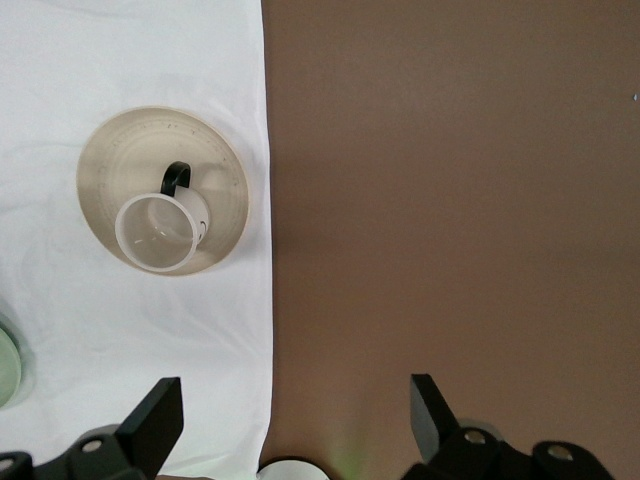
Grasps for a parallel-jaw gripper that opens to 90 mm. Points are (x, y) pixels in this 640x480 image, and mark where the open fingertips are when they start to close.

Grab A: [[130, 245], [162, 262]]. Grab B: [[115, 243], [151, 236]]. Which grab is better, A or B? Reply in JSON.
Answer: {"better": "B", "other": "finger_hits_object"}

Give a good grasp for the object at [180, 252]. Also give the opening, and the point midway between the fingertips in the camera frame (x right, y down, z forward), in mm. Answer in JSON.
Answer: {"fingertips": [[134, 187], [150, 209]], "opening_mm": 31, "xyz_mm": [-219, -52, 468]}

